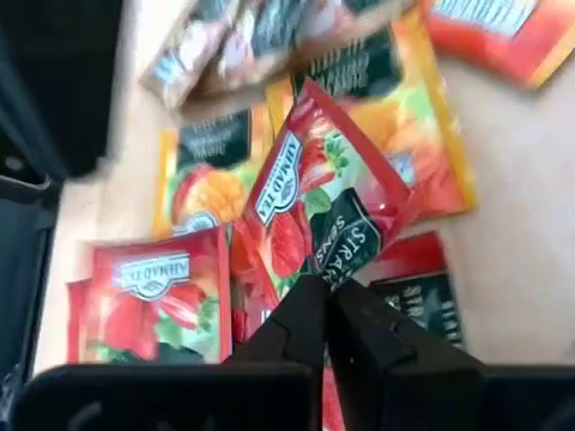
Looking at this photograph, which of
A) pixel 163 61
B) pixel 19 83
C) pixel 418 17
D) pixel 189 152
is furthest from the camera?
pixel 163 61

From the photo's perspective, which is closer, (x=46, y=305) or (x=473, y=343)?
(x=473, y=343)

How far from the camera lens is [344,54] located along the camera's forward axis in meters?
0.155

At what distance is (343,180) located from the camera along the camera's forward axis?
0.107m

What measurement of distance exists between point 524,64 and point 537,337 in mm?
80

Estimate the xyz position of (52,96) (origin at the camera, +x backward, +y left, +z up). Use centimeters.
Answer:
(-9.0, 5.5, 2.8)

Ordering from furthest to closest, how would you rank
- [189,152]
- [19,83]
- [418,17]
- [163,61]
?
[163,61] > [189,152] > [418,17] > [19,83]

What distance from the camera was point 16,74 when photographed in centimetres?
8.4

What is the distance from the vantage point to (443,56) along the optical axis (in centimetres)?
13.6

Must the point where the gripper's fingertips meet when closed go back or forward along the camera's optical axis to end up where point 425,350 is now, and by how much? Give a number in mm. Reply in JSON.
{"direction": "back", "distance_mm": 46}

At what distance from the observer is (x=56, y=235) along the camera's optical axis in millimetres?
241

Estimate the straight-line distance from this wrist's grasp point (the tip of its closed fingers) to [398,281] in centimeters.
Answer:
2.5

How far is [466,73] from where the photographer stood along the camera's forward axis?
0.130 meters

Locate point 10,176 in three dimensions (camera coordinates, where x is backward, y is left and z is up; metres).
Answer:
(-0.229, 0.165, 0.023)

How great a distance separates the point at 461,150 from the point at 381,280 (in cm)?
4.9

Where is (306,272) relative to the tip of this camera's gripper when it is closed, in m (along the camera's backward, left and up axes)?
(-0.004, 0.005, 0.003)

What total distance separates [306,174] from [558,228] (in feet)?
0.233

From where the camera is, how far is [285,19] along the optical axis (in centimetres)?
16.2

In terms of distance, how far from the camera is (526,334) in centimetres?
10.1

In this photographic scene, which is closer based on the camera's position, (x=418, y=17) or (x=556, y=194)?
(x=556, y=194)

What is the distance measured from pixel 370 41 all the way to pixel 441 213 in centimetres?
7.5

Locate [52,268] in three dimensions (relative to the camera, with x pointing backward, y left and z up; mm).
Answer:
(-234, 143, -32)

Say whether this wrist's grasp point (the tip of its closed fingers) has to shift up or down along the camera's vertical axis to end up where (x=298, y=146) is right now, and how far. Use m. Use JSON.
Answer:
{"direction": "up", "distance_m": 0.041}

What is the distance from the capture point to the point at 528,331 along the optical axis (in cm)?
10.1

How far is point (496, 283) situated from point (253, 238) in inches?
3.11

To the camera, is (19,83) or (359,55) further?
(359,55)

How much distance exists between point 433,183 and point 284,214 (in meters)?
0.048
